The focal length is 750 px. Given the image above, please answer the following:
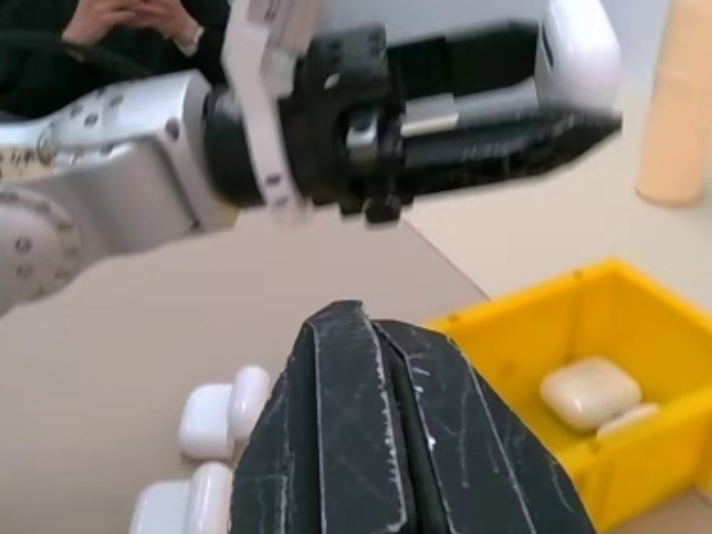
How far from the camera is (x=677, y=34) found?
0.590 metres

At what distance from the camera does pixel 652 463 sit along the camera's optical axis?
0.323 metres

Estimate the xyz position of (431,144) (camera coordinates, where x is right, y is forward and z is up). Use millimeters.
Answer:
(25, 252, 41)

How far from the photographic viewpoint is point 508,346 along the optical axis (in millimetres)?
393

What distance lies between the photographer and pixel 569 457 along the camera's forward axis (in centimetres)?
29.2

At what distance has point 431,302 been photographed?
535 millimetres

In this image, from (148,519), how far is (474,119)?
23.1 cm

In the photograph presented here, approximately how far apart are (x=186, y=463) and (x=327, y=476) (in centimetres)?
36.4

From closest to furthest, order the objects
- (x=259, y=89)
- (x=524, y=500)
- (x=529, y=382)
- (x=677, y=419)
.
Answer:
(x=524, y=500) → (x=259, y=89) → (x=677, y=419) → (x=529, y=382)

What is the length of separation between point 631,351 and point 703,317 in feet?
0.152

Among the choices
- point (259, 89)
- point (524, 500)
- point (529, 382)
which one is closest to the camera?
point (524, 500)

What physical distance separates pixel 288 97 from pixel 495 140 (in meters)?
0.070

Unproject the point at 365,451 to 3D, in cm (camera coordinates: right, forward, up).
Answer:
(0.1, 6.4, -1.6)

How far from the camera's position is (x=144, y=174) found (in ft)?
0.851

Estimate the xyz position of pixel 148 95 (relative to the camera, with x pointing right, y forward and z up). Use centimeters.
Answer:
(-7.5, 26.7, 6.2)

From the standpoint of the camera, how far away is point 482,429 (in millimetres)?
69

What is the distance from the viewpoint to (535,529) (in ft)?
0.198

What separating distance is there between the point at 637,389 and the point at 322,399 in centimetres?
38.0

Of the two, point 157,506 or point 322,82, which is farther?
point 157,506

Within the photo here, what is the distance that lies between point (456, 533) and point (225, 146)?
0.222 metres

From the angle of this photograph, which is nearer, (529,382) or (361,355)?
(361,355)

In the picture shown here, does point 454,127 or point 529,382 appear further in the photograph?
point 529,382

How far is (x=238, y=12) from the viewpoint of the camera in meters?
0.226
